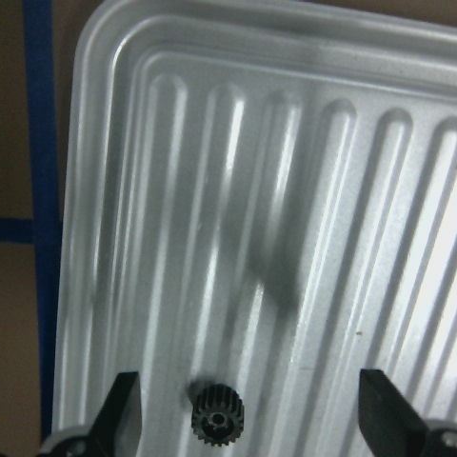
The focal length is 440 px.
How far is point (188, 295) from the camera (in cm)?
17.6
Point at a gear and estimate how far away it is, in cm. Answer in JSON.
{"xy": [218, 413], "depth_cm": 18.1}
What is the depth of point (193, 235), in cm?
16.9
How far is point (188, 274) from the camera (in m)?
0.173
